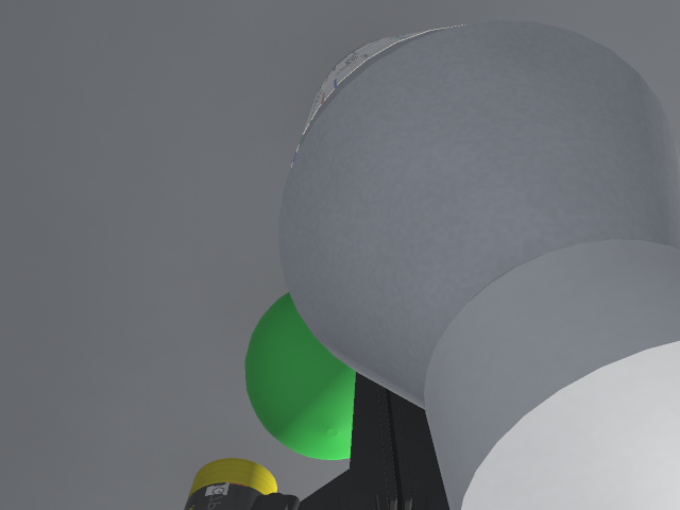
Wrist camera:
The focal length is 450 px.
The camera is separated from the ball near (299, 386) by 0.143 m.
The bottle near (563, 330) is at a depth of 0.029 m.
The image puts the spot at pixel (213, 417) at a depth of 0.229 m.
Straight-line distance, the ball near (299, 386) to the bottle near (563, 330): 0.123 m.
Seen from the camera, the spot at pixel (135, 109) lies at a depth of 0.166 m.
The spot at pixel (213, 417) and the spot at pixel (117, 128) are 0.144 m apart.
The distance from the camera to the spot at pixel (20, 219) is 0.183 m.
